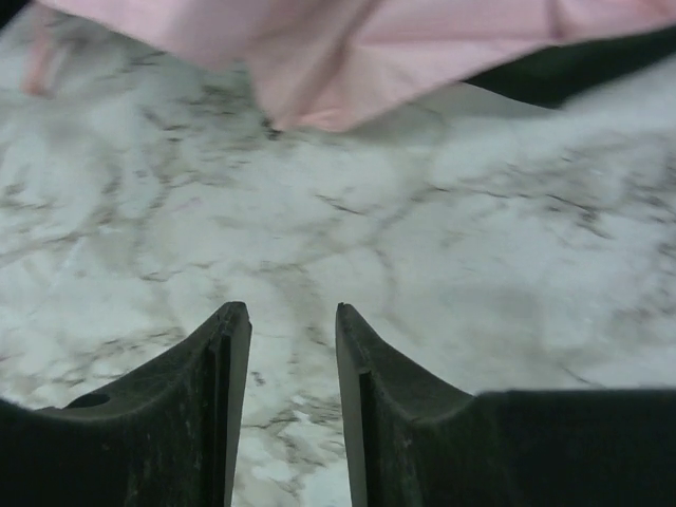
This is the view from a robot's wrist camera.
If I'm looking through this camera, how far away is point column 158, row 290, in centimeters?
Its depth is about 27cm.
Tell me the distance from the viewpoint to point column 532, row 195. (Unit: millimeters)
It's 202mm away.
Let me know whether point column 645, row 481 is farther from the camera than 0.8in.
yes
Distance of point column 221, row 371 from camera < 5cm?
no
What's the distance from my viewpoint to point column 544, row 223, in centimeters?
I'd estimate 20cm.
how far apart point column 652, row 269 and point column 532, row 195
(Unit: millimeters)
Just about 55mm.
